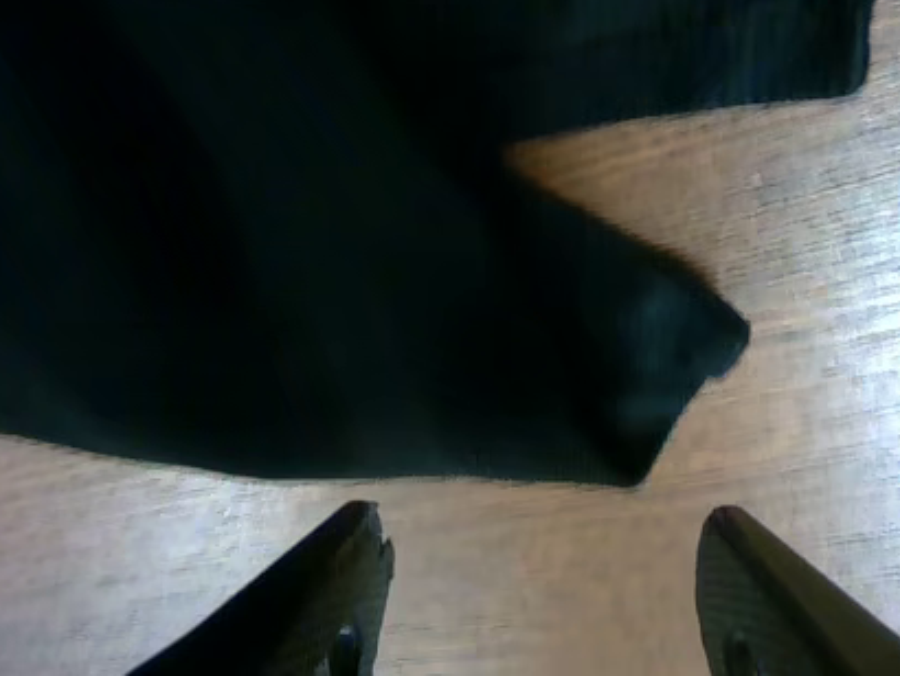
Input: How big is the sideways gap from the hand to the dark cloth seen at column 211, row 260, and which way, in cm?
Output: It comes to 5 cm left.
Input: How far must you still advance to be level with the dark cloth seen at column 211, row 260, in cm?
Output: The dark cloth seen at column 211, row 260 is 2 cm ahead.
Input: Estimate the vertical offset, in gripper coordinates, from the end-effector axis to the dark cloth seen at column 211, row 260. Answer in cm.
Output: The gripper should go 3 cm up.
